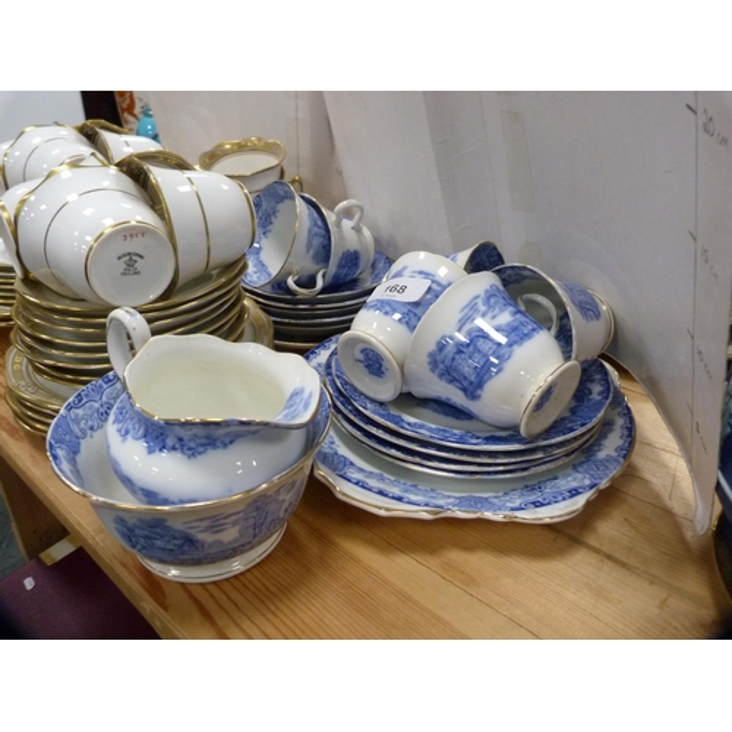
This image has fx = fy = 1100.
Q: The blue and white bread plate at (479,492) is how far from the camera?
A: That's 673 mm.
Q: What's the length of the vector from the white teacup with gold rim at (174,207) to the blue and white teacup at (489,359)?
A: The distance is about 223 mm.
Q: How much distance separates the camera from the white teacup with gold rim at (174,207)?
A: I'd estimate 702 mm.
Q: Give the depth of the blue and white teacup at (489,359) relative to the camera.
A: Approximately 668 mm.
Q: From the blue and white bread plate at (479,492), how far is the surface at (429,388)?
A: Close to 75 mm.
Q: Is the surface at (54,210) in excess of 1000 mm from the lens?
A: no
